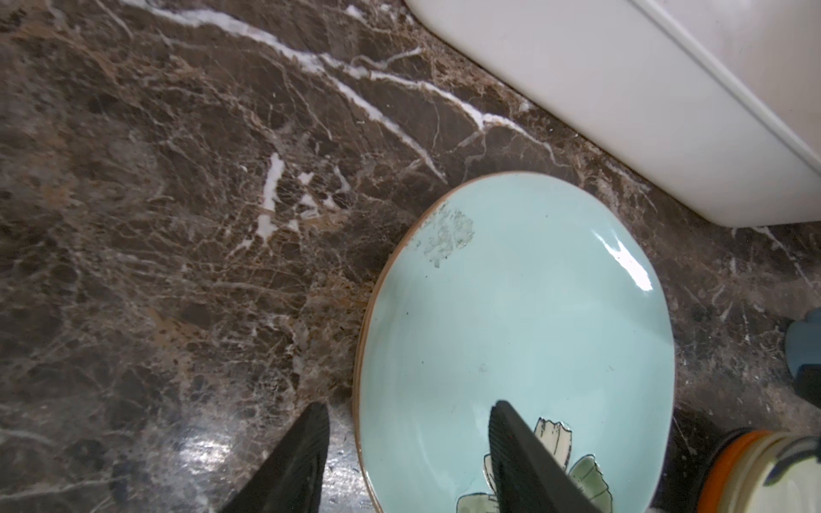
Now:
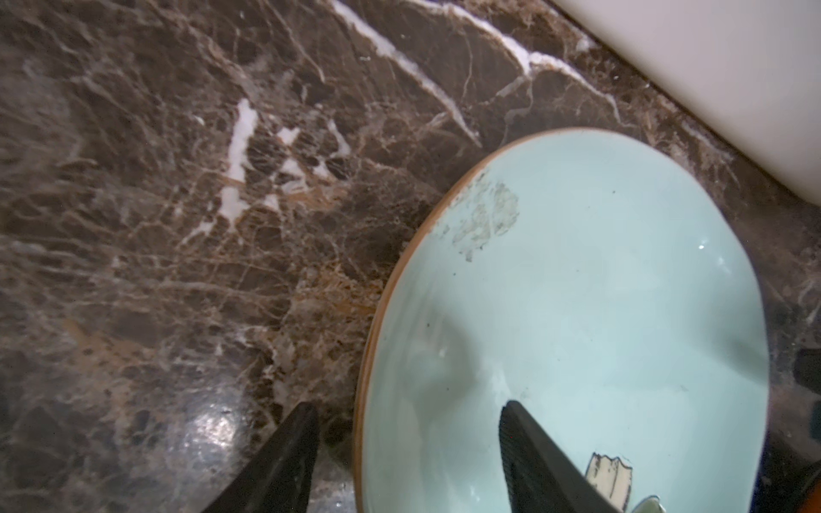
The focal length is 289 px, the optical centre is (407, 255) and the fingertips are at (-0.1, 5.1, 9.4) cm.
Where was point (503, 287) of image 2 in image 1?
[464, 287]
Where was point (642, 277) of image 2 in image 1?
[573, 281]
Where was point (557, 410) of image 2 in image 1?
[510, 381]
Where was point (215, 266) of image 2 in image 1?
[252, 271]
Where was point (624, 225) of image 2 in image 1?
[556, 240]
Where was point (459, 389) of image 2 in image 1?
[432, 364]
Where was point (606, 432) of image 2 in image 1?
[550, 401]
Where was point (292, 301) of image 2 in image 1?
[307, 297]
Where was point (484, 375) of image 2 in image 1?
[451, 354]
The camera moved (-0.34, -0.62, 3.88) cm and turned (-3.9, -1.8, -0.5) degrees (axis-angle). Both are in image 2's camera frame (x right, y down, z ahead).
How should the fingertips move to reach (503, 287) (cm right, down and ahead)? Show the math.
Same point in image 1: (464, 287)
Lens distortion: small
With the camera's turn undone = (464, 287) rotated by (3.9, 1.8, 0.5) degrees = (473, 268)
Shift in x = 473 - 503 = -30 px
Pixels from centre = 473 - 407 = 66 px
Depth = (focal length * move right - pixels from centre * move ahead) / shift = (289 * (-0.34) - 66 * 3.88) / (-30) = (-98.26 - 256.08) / (-30) = -354.34 / (-30) = 11.8 cm
Right of the camera = (x - centre x) * depth / focal length = (503 - 407) * 11.8 / 289 = 3.9 cm
Down from the camera = (y - centre y) * depth / focal length = (287 - 255) * 11.8 / 289 = 1.3 cm
Offset = (right, down, depth) - fingertips = (3.9, 1.3, 11.8) - (-0.1, 5.1, 9.4) = (4.0, -3.8, 2.4) cm
Between the fingers? no
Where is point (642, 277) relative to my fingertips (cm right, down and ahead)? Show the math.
Same point in image 1: (573, 281)
Lens distortion: small
With the camera's turn undone = (573, 281) rotated by (3.9, 1.8, 0.5) degrees = (584, 263)
Shift in x = 584 - 642 = -58 px
Pixels from centre = 584 - 407 = 177 px
Depth = (focal length * move right - pixels from centre * move ahead) / shift = (289 * (-0.34) - 177 * 3.88) / (-58) = (-98.26 - 686.76) / (-58) = -785.02 / (-58) = 13.5 cm
Right of the camera = (x - centre x) * depth / focal length = (642 - 407) * 13.5 / 289 = 11.0 cm
Down from the camera = (y - centre y) * depth / focal length = (277 - 255) * 13.5 / 289 = 1.0 cm
Offset = (right, down, depth) - fingertips = (11.0, 1.0, 13.5) - (-0.1, 5.1, 9.4) = (11.1, -4.1, 4.1) cm
Between the fingers? no
